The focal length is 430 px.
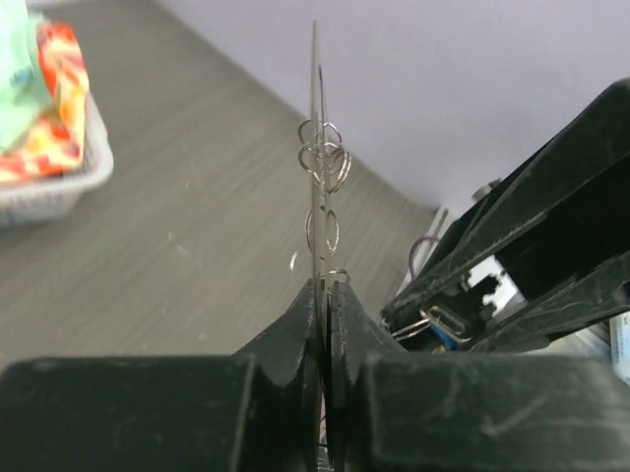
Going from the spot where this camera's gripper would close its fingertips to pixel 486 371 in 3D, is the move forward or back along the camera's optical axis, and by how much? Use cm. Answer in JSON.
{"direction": "back", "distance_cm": 11.7}

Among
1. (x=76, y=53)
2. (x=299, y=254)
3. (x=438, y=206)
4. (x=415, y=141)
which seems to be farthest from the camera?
(x=438, y=206)

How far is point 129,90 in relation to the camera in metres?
0.64

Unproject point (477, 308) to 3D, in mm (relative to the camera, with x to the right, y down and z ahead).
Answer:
(68, 30, 174)

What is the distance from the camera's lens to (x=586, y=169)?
147mm

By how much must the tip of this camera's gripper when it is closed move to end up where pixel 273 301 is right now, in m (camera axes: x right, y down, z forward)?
(-0.056, 0.065, 0.398)

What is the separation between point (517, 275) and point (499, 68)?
1.730 ft

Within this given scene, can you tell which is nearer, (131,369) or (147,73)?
(131,369)

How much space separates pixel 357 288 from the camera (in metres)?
0.61

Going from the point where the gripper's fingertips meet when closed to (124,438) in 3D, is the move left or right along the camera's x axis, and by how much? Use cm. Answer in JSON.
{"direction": "left", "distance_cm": 1.7}

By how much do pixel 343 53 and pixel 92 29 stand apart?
0.40 m

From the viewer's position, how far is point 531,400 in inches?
1.22

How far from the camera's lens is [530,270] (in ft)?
0.63

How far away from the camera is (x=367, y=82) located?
721 millimetres

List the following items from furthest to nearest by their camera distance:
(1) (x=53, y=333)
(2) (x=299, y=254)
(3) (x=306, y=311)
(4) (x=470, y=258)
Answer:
(2) (x=299, y=254) → (1) (x=53, y=333) → (4) (x=470, y=258) → (3) (x=306, y=311)

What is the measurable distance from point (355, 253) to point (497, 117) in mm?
309

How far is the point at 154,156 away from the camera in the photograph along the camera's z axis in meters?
0.59

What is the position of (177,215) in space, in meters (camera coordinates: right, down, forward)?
(-0.177, -0.026, 0.558)

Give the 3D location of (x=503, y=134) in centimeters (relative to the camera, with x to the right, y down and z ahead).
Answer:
(30.1, -16.2, 66.5)

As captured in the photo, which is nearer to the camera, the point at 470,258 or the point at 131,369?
the point at 131,369

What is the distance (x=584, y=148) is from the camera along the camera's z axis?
14.7 cm

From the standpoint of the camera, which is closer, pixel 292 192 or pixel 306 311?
pixel 306 311

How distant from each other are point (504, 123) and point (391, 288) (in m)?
0.32

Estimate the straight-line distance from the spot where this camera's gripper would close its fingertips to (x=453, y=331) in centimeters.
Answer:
5.7

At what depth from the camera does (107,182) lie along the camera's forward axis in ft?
1.78

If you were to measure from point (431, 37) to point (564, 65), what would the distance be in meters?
0.19

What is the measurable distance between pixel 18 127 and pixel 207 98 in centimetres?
31.8
